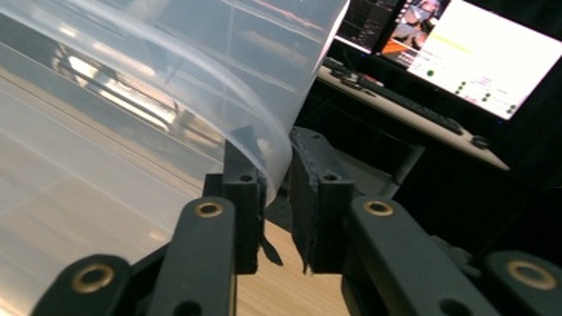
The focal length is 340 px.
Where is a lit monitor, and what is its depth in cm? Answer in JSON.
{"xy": [473, 54], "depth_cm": 139.1}
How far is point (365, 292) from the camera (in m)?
0.071
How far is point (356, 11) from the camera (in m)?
1.469
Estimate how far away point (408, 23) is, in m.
1.430
